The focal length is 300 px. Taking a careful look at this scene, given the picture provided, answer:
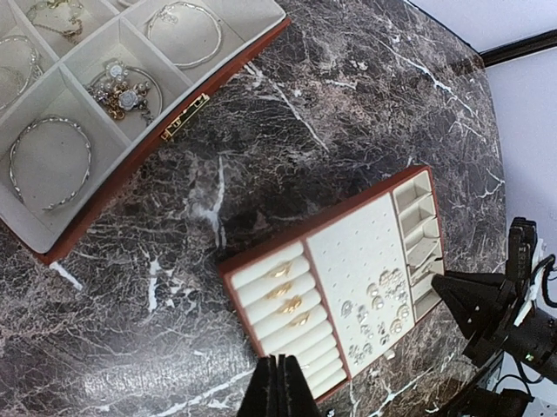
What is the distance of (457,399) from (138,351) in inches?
22.33

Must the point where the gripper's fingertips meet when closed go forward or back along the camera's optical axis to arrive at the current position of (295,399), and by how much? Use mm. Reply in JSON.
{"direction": "back", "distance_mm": 28}

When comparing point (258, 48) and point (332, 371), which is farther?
point (332, 371)

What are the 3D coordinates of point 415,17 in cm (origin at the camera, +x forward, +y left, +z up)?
(38.2, -23.8, 31.7)

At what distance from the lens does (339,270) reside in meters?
0.218

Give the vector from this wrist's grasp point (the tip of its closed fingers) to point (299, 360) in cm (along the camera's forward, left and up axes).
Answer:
(12.0, -2.0, -6.3)

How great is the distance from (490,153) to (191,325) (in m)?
0.598

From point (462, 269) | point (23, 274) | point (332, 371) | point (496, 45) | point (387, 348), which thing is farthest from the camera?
point (496, 45)

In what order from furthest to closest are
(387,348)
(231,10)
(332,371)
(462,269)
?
(462,269)
(387,348)
(332,371)
(231,10)

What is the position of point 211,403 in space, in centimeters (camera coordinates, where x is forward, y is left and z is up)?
(21.5, 5.2, -16.6)

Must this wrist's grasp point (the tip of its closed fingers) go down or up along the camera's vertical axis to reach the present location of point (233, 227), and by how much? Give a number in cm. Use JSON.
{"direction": "up", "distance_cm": 4.0}

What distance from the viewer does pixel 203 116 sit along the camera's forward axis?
223 millimetres

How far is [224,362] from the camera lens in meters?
0.223

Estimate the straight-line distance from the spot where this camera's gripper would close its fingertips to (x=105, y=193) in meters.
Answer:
0.126

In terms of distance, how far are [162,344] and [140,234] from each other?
0.282 feet

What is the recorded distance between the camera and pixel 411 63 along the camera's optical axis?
1.174 ft

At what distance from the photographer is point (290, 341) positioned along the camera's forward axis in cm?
20.8

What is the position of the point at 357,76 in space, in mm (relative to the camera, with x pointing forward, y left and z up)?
(303, -96, 150)

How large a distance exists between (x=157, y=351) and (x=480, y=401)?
606 millimetres

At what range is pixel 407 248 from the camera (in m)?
0.254

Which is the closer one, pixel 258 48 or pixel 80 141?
pixel 80 141

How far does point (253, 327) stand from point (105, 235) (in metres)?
0.122

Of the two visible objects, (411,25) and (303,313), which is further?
(411,25)

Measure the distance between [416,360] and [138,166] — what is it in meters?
0.408

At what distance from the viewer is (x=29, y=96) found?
0.432 ft

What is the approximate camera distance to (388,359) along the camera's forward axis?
316 mm

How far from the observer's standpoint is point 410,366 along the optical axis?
0.339 metres
